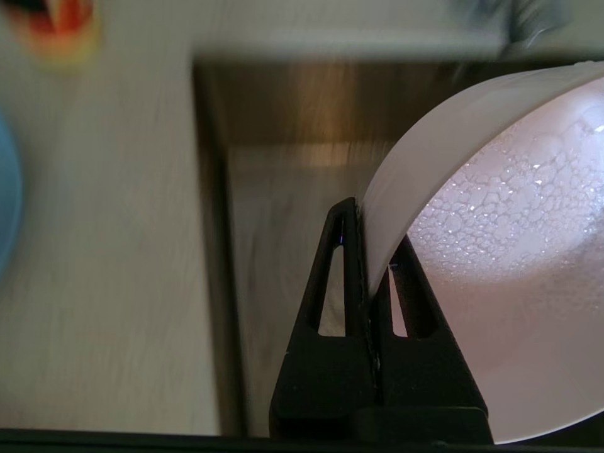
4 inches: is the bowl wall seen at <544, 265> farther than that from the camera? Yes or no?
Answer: Yes.
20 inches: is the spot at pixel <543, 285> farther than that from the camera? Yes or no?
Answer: No.
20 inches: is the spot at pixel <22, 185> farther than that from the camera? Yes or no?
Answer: No.
